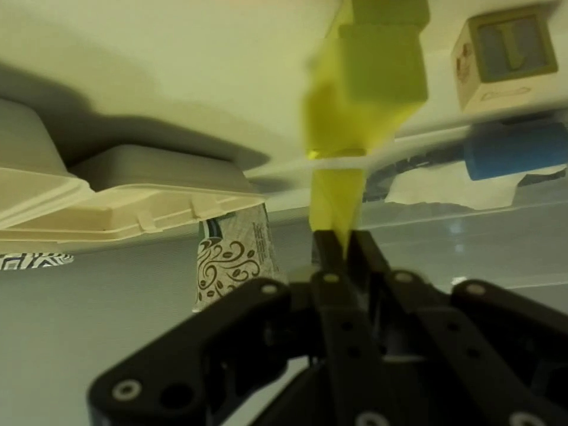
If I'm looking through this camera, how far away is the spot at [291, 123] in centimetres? 27.7 centimetres.
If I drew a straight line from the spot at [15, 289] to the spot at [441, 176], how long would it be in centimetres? 74.9 centimetres.
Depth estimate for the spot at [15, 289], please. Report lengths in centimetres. 75.8 centimetres.
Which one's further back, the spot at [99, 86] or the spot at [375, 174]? The spot at [375, 174].
